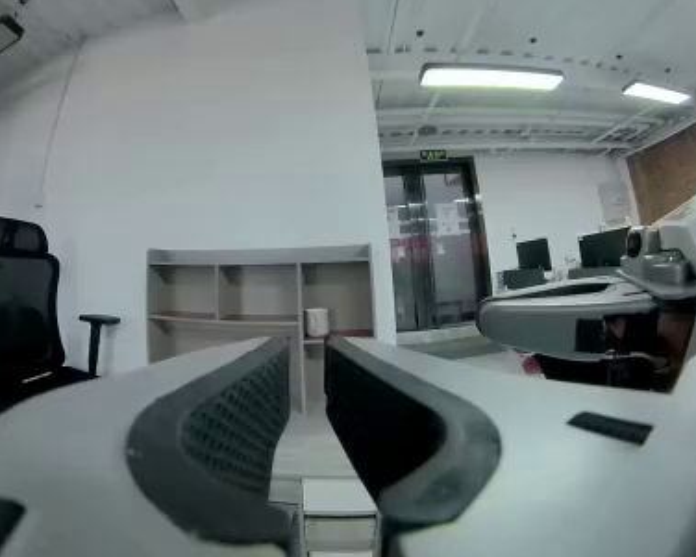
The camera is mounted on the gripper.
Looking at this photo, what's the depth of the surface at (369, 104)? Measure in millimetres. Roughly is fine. Estimated at 1074 mm.
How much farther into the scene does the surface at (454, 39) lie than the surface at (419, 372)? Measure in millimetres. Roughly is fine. Something like 1540 mm.
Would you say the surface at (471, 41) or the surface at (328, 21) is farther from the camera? The surface at (471, 41).
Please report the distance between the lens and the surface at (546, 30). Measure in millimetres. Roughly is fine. I'd estimate 1452 mm.
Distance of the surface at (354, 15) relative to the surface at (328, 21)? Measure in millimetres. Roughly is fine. About 149 mm, straight-line.
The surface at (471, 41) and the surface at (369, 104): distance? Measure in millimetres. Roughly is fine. Close to 1295 mm.
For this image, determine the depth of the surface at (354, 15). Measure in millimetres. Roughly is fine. I'd estimate 1050 mm.
